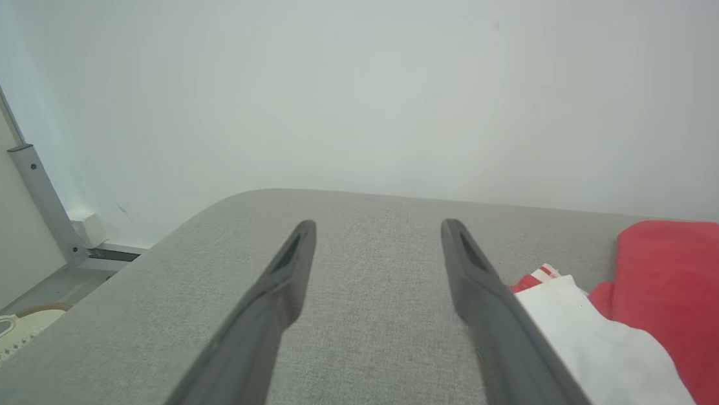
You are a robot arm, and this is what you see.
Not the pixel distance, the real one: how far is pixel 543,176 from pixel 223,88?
25.5 in.
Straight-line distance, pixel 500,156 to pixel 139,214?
34.6 in.
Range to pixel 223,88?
25.4 in.
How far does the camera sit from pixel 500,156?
22.8 in.
